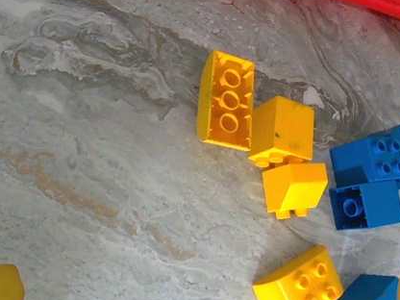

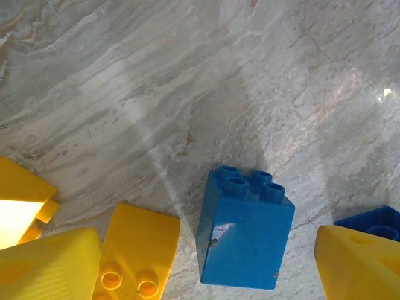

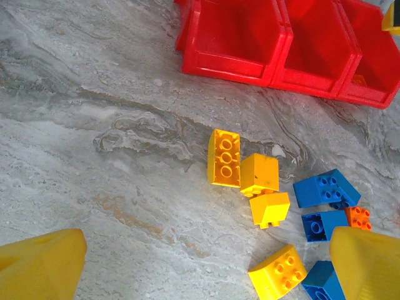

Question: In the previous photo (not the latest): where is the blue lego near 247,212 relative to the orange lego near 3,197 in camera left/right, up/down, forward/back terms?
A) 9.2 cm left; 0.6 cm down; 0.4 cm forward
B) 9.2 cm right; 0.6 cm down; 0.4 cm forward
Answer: B

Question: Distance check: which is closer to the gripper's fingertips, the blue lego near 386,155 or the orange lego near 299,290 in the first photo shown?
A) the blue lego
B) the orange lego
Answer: B

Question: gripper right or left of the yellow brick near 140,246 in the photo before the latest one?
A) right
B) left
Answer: A

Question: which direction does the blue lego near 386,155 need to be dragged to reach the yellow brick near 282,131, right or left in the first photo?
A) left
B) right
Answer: A

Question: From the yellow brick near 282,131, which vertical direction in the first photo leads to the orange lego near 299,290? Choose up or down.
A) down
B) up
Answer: A

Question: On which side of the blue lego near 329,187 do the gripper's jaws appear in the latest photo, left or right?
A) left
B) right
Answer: A

